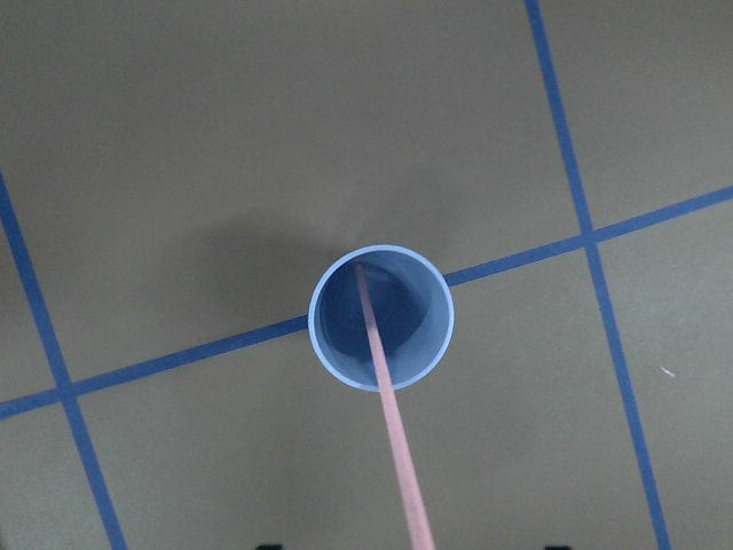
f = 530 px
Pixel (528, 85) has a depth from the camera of 396 millimeters.
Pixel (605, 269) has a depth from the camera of 410 millimeters.
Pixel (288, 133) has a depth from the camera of 378 millimeters.
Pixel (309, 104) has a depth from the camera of 379 millimeters.
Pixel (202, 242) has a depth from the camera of 375 millimeters.
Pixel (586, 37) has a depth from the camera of 399 millimeters.
